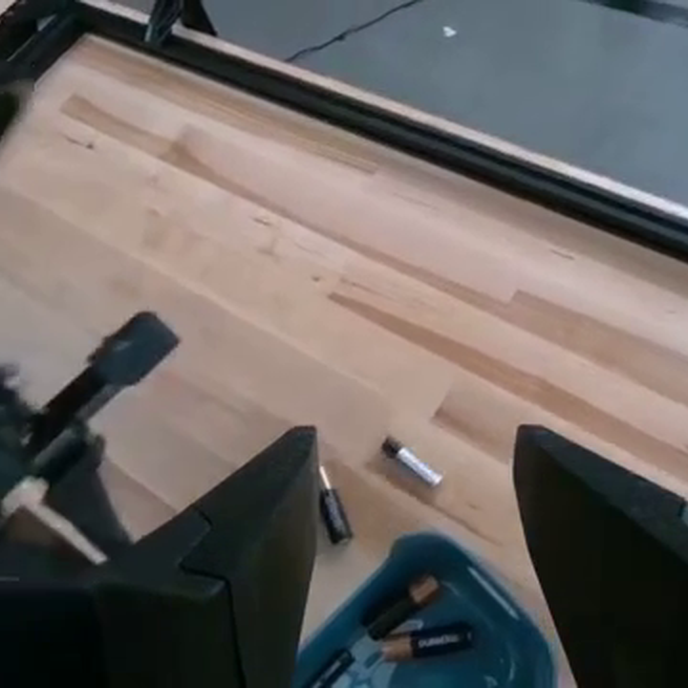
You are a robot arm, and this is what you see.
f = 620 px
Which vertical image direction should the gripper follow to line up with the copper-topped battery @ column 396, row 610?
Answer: down
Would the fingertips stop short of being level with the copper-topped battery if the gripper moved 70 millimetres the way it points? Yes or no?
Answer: yes
